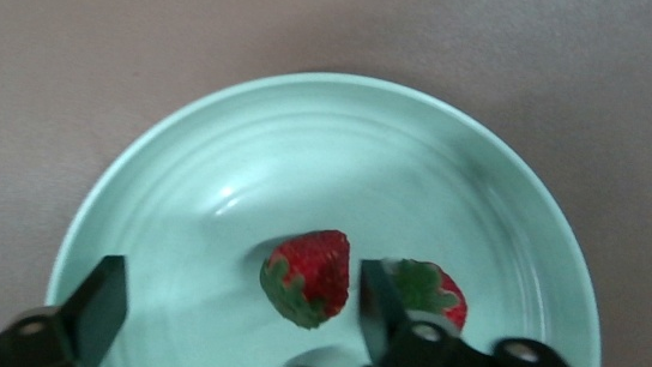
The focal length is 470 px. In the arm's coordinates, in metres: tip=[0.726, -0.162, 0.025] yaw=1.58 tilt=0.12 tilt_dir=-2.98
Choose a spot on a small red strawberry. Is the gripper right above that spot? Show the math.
Small red strawberry: pixel (305, 275)
Spot straight below the gripper: (247, 272)
Gap right in the image ≈ 0.022 m
Gap up in the image ≈ 0.006 m
Image right, in the arm's axes = (cos(yaw), sin(yaw)) = (cos(1.58), sin(1.58)) = (-0.009, 1.000)
Image up, in the arm's axes = (-sin(yaw), cos(yaw)) = (-1.000, -0.009)
Move = gap right × image right + gap up × image up = 0.022 × (-0.009, 1.000) + 0.006 × (-1.000, -0.009) = (-0.006, 0.022) m
Goal = tip + move = (0.726, -0.162) + (-0.006, 0.022) = (0.720, -0.140) m
Length of the move = √((-0.006)² + 0.022²) = 0.023 m
Lined up (within 0.02 m)? 0.023 ≥ 0.02, so no
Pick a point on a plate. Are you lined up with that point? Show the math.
Plate: pixel (270, 158)
Spot straight below the gripper: (247, 272)
Gap right in the image ≈ 0.010 m
Gap up in the image ≈ 0.045 m
Image right, in the arm's axes = (cos(yaw), sin(yaw)) = (cos(1.58), sin(1.58)) = (-0.009, 1.000)
Image up, in the arm's axes = (-sin(yaw), cos(yaw)) = (-1.000, -0.009)
Move = gap right × image right + gap up × image up = 0.010 × (-0.009, 1.000) + 0.045 × (-1.000, -0.009) = (-0.045, 0.010) m
Goal = tip + move = (0.726, -0.162) + (-0.045, 0.010) = (0.681, -0.152) m
Length of the move = √((-0.045)² + 0.010²) = 0.046 m
Lined up (within 0.02 m)? 0.046 ≥ 0.02, so no
